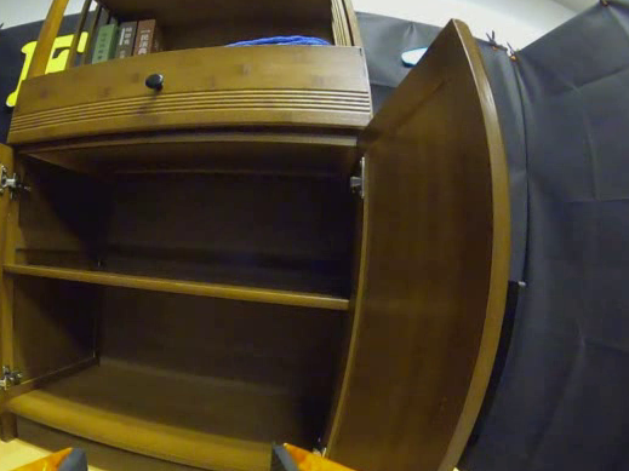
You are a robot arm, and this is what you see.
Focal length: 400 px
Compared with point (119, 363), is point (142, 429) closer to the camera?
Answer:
yes
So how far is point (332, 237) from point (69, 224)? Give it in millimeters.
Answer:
545 millimeters
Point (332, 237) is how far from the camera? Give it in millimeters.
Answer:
847 millimeters
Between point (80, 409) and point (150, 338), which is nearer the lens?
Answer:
point (80, 409)
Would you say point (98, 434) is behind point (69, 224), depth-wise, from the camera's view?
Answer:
no
